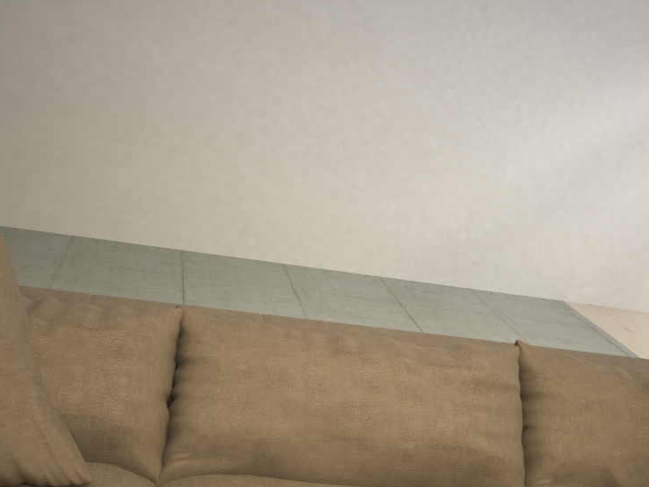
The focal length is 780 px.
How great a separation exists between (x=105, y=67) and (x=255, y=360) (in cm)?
290

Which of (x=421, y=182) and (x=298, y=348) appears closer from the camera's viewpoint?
(x=298, y=348)

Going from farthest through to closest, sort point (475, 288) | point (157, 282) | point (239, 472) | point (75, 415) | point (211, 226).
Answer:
point (475, 288), point (211, 226), point (157, 282), point (239, 472), point (75, 415)

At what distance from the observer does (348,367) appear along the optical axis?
1659 millimetres

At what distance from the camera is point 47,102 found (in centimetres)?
408

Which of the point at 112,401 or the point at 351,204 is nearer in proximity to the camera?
the point at 112,401

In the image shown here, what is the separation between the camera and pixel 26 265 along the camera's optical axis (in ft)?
12.2

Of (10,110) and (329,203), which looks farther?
(329,203)

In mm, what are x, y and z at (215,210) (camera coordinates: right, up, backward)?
(-610, 188, -4407)

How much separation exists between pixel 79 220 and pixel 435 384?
3061 mm

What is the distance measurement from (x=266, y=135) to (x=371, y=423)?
2.91m

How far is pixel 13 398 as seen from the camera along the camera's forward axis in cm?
142

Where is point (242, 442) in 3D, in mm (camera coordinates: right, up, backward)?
(-161, -389, -1584)

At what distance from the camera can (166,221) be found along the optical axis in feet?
14.3

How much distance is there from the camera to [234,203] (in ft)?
14.5

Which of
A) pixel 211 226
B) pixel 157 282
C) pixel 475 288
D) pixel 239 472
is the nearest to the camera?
pixel 239 472

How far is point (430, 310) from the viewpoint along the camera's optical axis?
426 cm

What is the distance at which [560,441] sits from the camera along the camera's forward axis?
1762 millimetres

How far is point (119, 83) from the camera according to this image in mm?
4119

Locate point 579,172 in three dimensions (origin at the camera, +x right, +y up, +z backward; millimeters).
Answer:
(1568, 437, -4756)

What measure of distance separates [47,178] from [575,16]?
313 centimetres

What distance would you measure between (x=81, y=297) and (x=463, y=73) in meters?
3.21

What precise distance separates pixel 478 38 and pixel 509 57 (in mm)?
225
